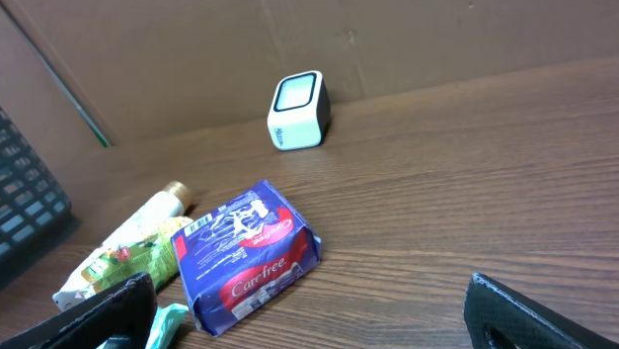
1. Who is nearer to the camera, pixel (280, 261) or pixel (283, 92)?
I'd say pixel (280, 261).
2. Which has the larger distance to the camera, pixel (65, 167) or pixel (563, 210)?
Pixel (65, 167) is the more distant one.
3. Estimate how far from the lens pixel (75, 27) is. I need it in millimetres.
Maybe 767 mm.
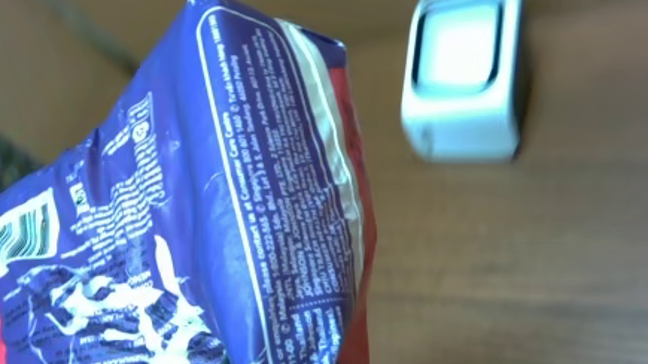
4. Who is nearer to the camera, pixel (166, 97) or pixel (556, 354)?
I'd say pixel (166, 97).
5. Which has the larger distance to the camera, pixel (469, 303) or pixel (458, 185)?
Pixel (458, 185) is the more distant one.
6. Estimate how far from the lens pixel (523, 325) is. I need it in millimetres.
Maybe 347 mm.
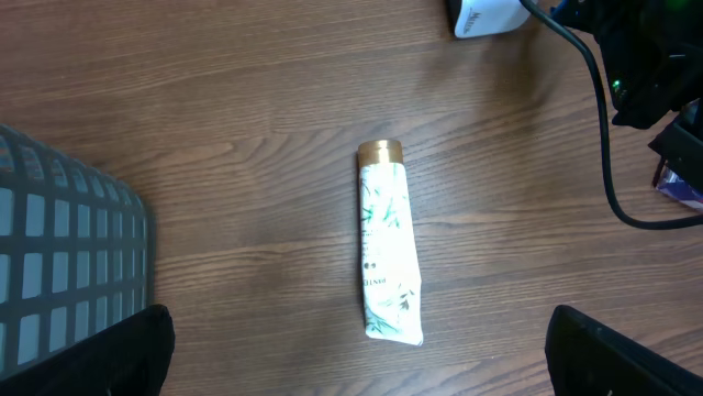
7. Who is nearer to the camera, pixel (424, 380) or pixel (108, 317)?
I'd say pixel (108, 317).
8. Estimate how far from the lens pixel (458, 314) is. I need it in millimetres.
Maybe 392 mm.
